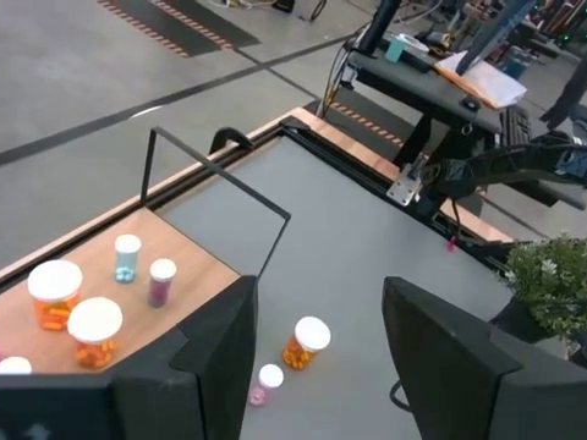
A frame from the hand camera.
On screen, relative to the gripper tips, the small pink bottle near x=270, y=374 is lower.
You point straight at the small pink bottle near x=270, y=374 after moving 2.7 centimetres to the left and 24.2 centimetres down.
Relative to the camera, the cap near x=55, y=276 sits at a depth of 36.4 centimetres.
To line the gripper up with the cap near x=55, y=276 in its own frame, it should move 22.4 centimetres to the left and 11.4 centimetres down.
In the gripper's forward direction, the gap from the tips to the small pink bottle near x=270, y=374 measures 24.8 centimetres.
